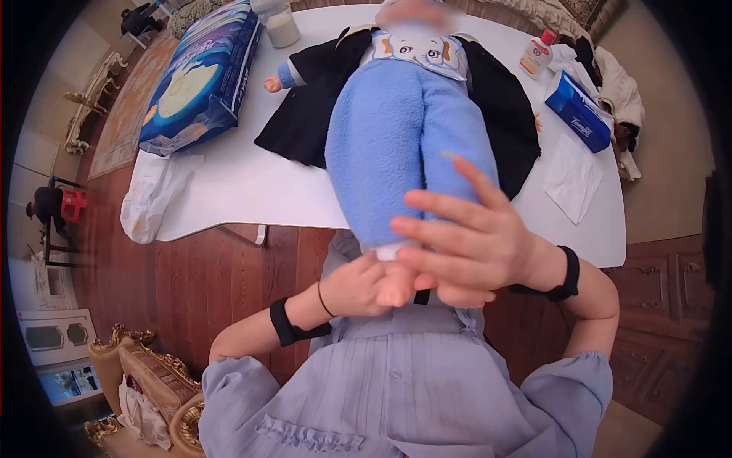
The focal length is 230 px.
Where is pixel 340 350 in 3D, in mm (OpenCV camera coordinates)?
(-32, 145, 255)

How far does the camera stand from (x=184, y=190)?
0.339 metres

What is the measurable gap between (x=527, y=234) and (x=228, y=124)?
0.434 metres

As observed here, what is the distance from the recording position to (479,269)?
15.6cm

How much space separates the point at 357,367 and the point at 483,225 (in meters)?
0.197

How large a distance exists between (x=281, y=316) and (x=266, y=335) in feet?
0.124

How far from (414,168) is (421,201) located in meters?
0.068

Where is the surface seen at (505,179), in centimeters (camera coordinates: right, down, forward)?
(20.1, -7.4, 28.8)

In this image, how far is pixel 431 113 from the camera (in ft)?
0.680

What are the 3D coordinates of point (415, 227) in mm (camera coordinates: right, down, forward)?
(35, -2, 168)

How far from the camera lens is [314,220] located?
327 millimetres

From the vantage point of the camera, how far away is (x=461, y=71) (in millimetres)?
248

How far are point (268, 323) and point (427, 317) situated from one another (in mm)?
235

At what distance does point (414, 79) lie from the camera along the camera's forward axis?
0.681 feet

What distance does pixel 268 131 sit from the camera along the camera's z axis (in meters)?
0.331

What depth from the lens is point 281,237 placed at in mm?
1083

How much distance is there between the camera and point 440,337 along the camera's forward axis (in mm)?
257

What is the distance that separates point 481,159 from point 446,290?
119 mm
